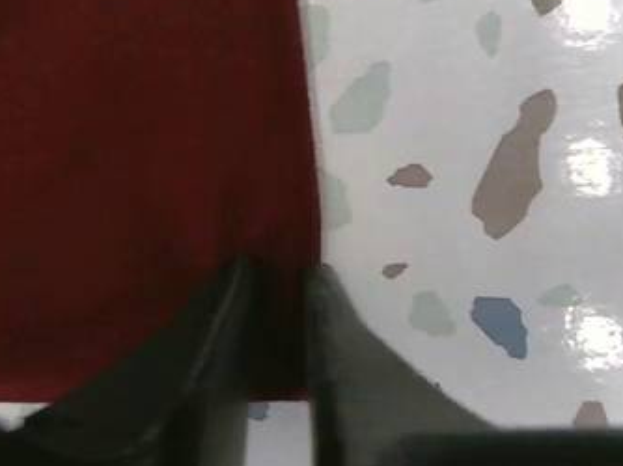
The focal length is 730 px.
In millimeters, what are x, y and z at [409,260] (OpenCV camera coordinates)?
(20, 5, 153)

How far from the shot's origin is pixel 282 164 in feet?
0.467

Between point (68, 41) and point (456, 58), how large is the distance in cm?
7.5

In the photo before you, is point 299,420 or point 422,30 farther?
point 299,420

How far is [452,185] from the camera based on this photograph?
148 mm

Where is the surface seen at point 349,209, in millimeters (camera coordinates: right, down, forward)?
(8, -5, 151)

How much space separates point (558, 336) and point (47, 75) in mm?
116

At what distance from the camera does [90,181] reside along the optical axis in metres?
0.142

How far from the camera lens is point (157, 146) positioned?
0.140 meters

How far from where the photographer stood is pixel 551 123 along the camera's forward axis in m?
0.143

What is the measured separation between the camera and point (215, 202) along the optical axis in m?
0.143

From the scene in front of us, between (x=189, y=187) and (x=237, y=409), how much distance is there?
0.047 meters

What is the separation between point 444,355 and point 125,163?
77 mm

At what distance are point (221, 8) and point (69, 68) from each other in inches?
1.23

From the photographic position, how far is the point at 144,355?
0.317 ft

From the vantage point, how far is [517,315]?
154 mm

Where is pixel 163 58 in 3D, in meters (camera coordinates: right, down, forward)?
(-0.028, -0.033, 0.136)

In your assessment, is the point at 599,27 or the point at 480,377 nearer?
the point at 599,27

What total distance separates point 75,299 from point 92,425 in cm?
7.9

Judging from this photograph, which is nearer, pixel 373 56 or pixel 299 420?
pixel 373 56

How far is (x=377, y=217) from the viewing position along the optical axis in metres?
0.151
